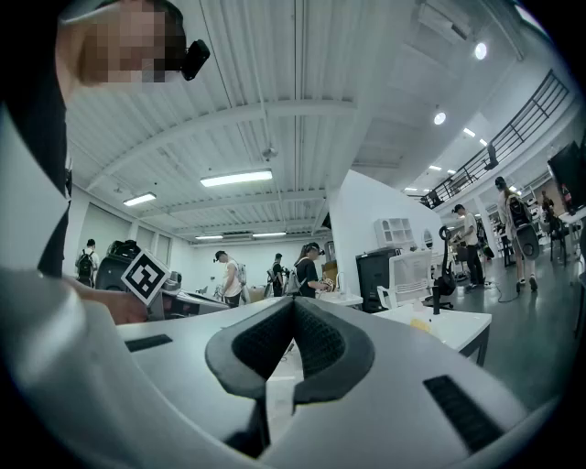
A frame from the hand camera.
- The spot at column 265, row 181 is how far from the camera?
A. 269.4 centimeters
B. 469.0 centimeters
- A
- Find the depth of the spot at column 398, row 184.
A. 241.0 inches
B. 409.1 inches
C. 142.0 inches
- A
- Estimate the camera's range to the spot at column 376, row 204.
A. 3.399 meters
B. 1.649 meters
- A
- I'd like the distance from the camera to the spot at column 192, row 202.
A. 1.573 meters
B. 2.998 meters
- B
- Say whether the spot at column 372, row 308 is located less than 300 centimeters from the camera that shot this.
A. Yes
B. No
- A
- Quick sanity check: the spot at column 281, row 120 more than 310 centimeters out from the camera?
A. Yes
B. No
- B
